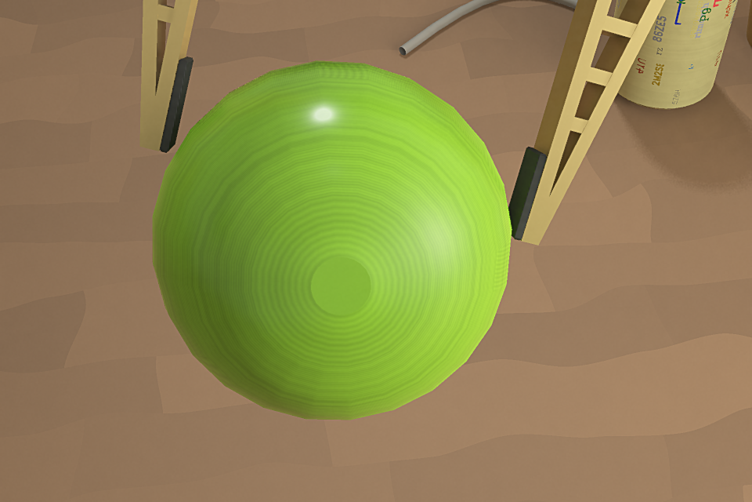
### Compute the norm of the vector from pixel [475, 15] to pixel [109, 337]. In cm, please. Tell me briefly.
Around 34.3 cm.

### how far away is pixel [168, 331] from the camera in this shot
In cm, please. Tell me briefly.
Depth: 48.2 cm.

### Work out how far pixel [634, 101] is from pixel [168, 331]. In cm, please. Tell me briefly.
That's roughly 31.5 cm.

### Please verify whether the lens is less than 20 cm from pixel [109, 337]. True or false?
false

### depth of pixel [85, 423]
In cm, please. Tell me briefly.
Around 44.8 cm.

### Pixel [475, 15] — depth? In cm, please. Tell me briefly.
It's 65.2 cm away.

